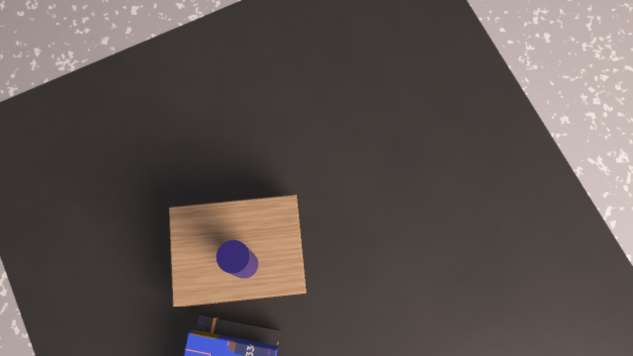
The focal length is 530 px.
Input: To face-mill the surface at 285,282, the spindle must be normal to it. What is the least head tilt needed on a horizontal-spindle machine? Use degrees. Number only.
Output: 90
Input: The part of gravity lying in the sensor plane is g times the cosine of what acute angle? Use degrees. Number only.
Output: 76
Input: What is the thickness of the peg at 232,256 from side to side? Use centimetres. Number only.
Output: 1.7
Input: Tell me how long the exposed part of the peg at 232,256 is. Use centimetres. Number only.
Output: 5.1
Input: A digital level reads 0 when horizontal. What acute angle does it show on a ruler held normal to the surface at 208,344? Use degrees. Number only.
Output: 79
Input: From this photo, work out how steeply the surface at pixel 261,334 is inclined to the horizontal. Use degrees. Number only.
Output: 0
